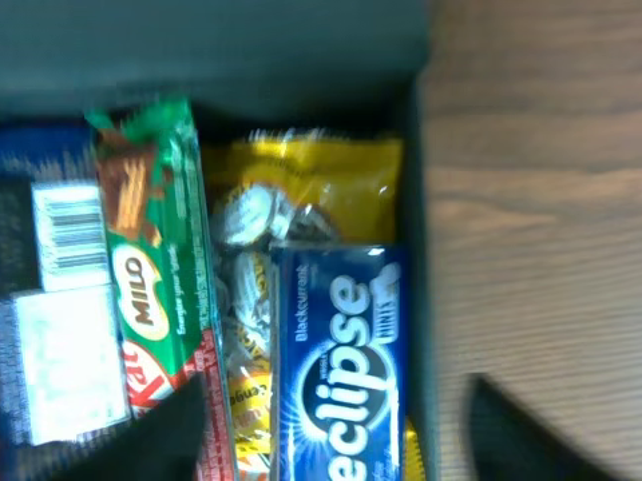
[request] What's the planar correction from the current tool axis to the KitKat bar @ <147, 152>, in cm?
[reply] Shift 5.2 centimeters left and 4.0 centimeters up.
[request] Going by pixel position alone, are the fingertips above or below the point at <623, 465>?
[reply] In the frame, the fingertips are above the point at <623, 465>.
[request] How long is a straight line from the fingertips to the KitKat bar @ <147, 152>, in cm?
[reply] It's 8.4 centimeters.
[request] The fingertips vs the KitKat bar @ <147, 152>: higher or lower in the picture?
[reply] In the picture, the fingertips appear lower than the KitKat bar @ <147, 152>.
